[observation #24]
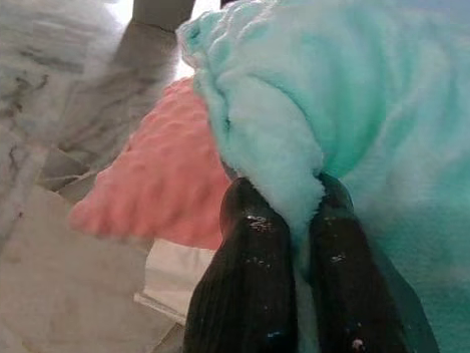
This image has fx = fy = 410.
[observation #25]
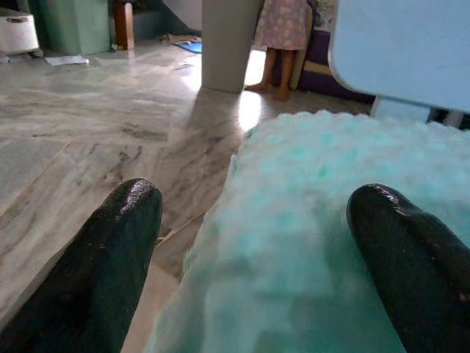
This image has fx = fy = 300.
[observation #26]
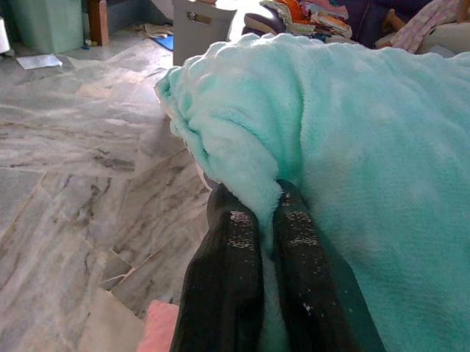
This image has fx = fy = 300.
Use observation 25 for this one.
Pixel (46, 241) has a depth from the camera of 27.3 inches.
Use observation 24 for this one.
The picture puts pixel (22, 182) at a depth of 30.1 inches.
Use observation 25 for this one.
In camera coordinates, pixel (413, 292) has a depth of 2.8 inches.
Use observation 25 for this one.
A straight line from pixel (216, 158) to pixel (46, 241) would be 22.5 inches long.
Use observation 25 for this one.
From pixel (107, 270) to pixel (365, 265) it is 2.9 inches.
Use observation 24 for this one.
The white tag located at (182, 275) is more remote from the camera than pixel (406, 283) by 6.6 inches.
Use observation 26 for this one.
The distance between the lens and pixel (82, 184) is 45.3 inches.
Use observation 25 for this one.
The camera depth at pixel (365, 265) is 3.6 inches.
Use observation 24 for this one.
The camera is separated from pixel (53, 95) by 41.0 inches.
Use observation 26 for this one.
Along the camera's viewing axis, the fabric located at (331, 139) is 3.9 inches out.
